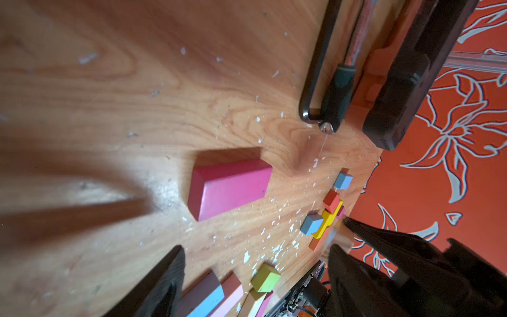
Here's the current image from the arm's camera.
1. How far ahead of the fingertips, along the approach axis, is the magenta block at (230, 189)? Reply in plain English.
The gripper's remaining advance to be level with the magenta block at (230, 189) is 1.1 in.
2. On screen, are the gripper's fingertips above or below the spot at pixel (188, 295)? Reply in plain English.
The gripper's fingertips appear above the spot at pixel (188, 295) in the photo.
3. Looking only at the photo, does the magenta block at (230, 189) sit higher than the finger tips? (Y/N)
Y.
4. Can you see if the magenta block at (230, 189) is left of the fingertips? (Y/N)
Y.
